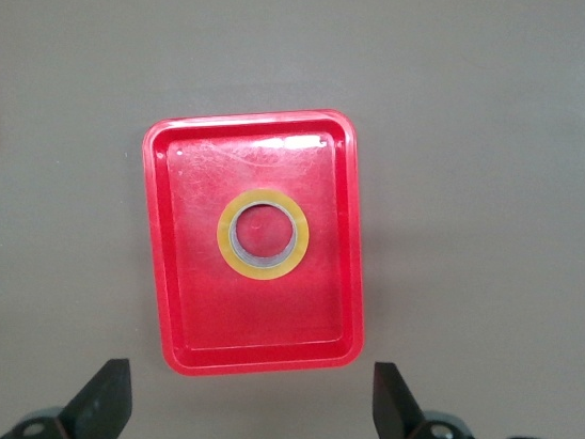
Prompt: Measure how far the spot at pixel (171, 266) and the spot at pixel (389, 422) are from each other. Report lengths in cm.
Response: 45.5 centimeters.

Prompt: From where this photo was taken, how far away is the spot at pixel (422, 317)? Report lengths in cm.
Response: 57.5 centimeters.

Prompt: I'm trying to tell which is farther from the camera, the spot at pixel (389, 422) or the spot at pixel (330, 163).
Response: The spot at pixel (330, 163).

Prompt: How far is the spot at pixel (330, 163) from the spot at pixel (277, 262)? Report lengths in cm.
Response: 14.7 centimeters.

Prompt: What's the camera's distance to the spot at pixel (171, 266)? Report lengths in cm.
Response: 54.1 centimeters.

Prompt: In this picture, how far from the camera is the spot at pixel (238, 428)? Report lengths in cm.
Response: 58.3 centimeters.

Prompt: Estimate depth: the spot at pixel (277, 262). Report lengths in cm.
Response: 51.8 centimeters.

